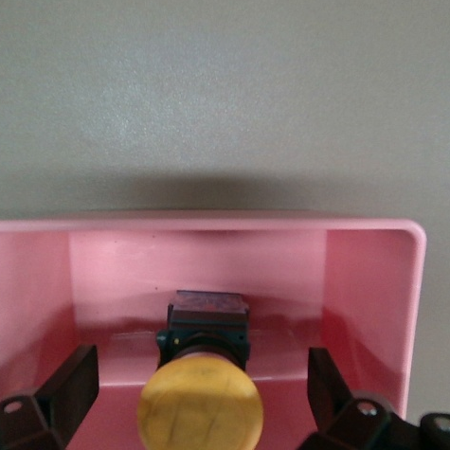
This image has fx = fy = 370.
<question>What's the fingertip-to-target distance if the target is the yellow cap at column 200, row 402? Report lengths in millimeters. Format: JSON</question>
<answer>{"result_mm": 55}</answer>
